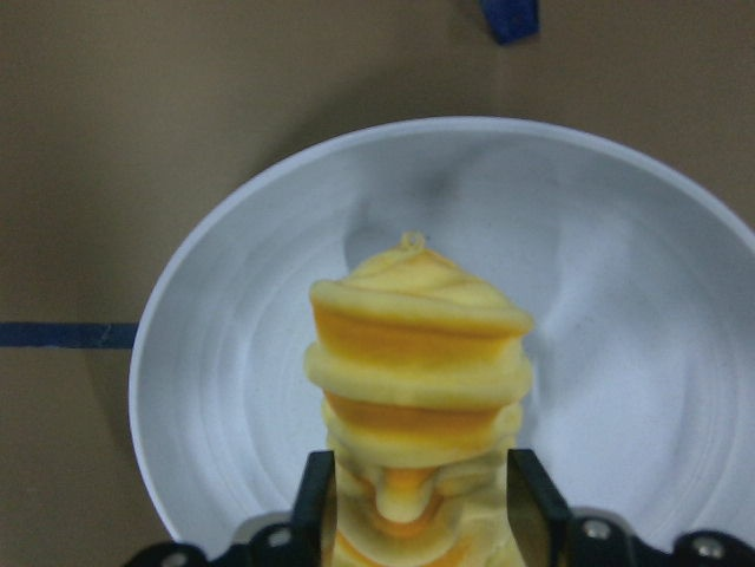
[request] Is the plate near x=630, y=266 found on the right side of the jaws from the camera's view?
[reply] Yes
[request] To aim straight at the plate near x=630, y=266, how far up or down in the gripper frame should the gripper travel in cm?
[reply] Nudge it 6.2 cm up.
